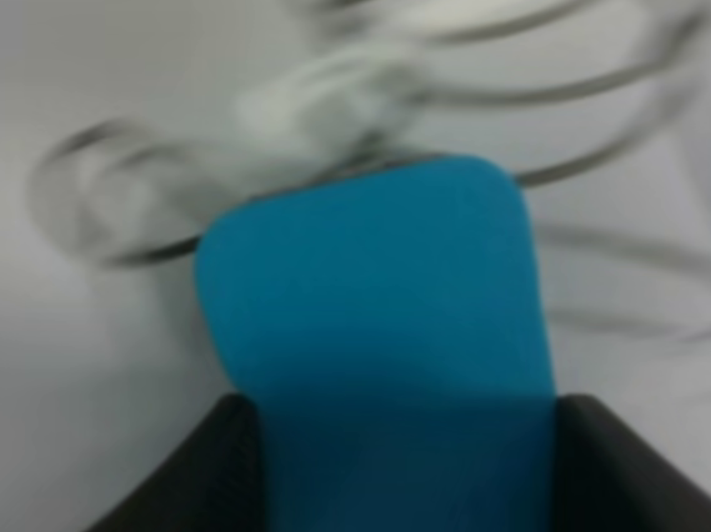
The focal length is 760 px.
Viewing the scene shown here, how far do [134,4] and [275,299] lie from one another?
0.154ft

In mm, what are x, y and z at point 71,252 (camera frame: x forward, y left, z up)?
(112, 42, 2)

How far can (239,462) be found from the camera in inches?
3.98

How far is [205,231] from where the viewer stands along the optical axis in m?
0.111

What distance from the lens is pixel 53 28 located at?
11.0 centimetres

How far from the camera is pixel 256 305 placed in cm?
11.1

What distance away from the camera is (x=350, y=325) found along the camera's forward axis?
11.1 centimetres

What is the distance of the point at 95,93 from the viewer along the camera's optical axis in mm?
111

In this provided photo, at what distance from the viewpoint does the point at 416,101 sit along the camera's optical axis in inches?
4.35

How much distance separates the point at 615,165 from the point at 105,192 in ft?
0.243

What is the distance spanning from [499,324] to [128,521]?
0.057m

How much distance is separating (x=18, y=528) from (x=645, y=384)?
0.313 ft

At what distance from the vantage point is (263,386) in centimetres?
11.2

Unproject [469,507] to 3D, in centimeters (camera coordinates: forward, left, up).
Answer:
(11.2, -1.7, -3.6)

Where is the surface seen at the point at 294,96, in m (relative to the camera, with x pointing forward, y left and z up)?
(0.111, 0.009, 0.025)

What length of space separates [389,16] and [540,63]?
2.3cm

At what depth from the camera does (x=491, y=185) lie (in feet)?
0.358
